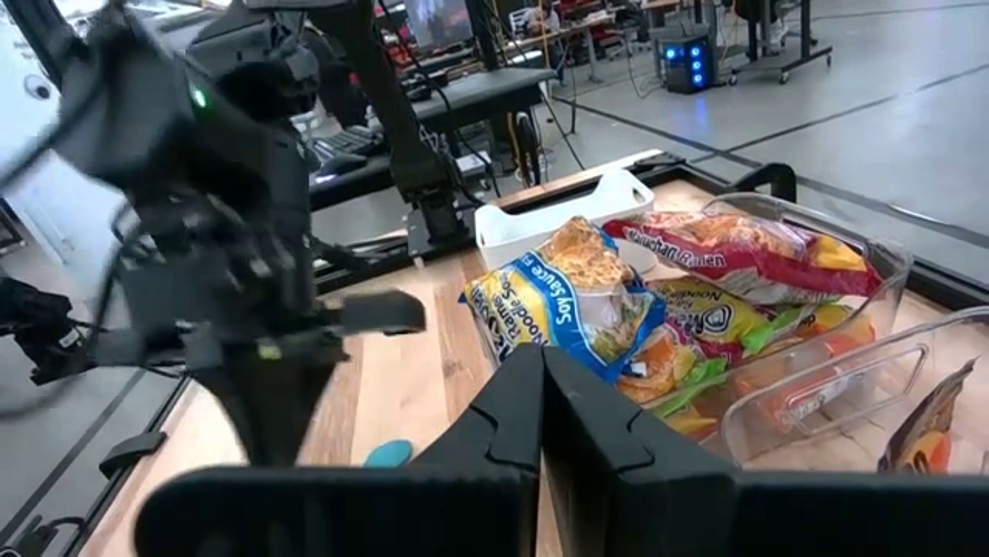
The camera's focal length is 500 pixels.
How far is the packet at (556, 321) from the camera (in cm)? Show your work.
Real size ≈ 9.7 cm
Edges: (496, 358), (635, 274)
Size in the image = √((635 - 496)² + (358 - 274)²) = 162 px
Distance = focal length × real size / size in the image = 500 × 9.7 / 162 = 29.9 cm
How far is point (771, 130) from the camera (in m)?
3.355
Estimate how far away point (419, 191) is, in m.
0.720
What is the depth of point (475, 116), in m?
1.200
